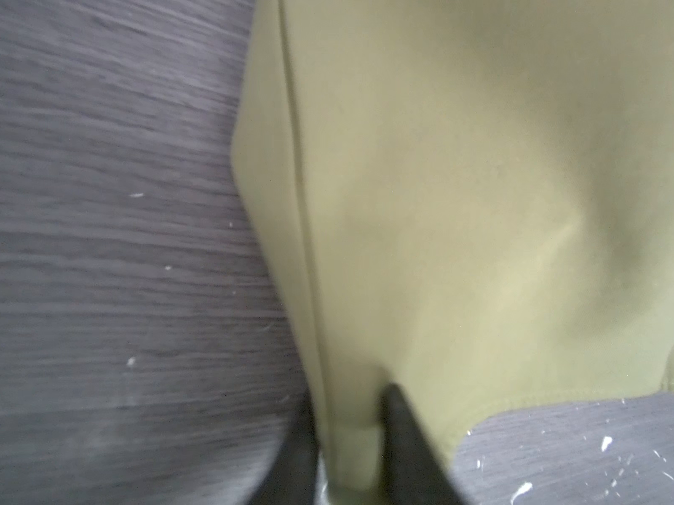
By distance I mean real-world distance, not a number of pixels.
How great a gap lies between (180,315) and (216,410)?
32 mm

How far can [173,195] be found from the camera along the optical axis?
0.09m

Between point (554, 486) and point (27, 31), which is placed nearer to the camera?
point (27, 31)

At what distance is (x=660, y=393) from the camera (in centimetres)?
18.8

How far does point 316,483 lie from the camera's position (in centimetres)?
8.0

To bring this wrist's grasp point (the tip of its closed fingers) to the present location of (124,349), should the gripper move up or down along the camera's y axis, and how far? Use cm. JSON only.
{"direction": "up", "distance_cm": 2.1}

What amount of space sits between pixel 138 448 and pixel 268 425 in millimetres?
38

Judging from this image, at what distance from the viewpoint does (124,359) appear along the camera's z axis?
88 millimetres

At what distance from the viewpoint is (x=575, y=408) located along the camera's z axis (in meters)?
0.16

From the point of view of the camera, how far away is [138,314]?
0.09 meters

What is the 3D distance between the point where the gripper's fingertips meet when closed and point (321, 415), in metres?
0.01

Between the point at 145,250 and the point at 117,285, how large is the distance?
0.039 feet

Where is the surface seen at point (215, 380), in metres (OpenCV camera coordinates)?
(-0.040, 0.039, 0.096)

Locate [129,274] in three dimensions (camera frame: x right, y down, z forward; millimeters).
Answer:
(-61, 6, 87)

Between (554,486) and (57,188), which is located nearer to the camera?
(57,188)

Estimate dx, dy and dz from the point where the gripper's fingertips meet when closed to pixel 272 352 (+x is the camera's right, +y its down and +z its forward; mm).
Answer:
(-26, -15, 6)

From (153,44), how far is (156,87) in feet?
0.04

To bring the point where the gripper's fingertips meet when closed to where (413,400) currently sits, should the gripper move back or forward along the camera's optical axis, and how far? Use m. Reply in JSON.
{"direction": "forward", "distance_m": 0.023}

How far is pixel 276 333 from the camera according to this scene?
0.10m

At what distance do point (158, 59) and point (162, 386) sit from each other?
94 mm

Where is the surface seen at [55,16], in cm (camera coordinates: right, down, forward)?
(-7.6, -6.0, 7.9)

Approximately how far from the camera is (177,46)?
8.8 cm

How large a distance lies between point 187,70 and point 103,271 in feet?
0.20

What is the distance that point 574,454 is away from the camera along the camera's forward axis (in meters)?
0.16
